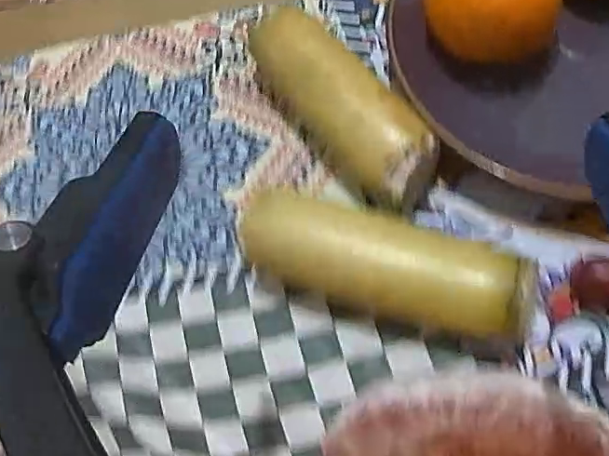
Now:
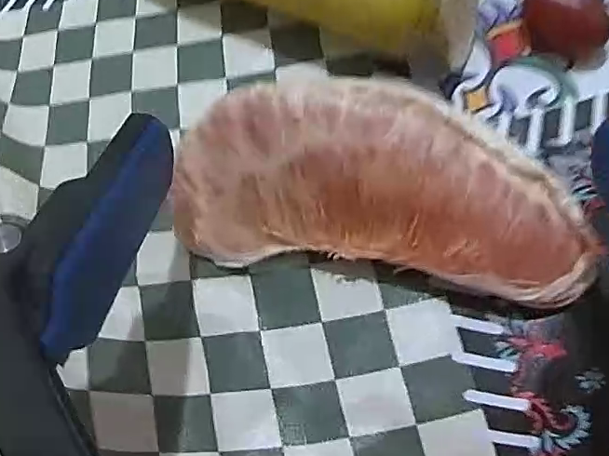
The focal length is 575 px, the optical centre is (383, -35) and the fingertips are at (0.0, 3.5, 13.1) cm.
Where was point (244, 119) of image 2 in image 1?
[383, 415]
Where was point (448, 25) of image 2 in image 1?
[522, 323]
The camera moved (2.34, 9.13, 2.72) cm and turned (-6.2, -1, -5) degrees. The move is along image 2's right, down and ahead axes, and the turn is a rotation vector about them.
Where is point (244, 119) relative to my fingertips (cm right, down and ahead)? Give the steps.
Match in image 1: (383, 415)
Lens distortion: too large to triangulate
Depth by eye ≈ 12.9 cm
Right of the camera ≈ -3.3 cm
Down from the camera ≈ 3.6 cm
From the fingertips = (right, down, depth) - fingertips = (-3.3, 3.6, 12.9) - (0.0, 3.5, 13.1) = (-3.3, 0.1, -0.2) cm
If I closed now, would that point be between the fingertips? maybe
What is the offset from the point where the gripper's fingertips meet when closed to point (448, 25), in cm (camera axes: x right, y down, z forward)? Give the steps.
Match in image 1: (522, 323)
Lens distortion: too large to triangulate
Depth by eye ≈ 14.6 cm
Right of the camera = (x - centre x) × depth / focal length = (448 - 383) × 14.6 / 575 = 1.7 cm
Down from the camera = (y - centre y) × depth / focal length = (25 - (-35)) × 14.6 / 575 = 1.5 cm
From the fingertips = (right, down, depth) - fingertips = (1.7, 1.5, 14.6) - (0.0, 3.5, 13.1) = (1.7, -2.0, 1.5) cm
If I closed now, would that point be between the fingertips? no
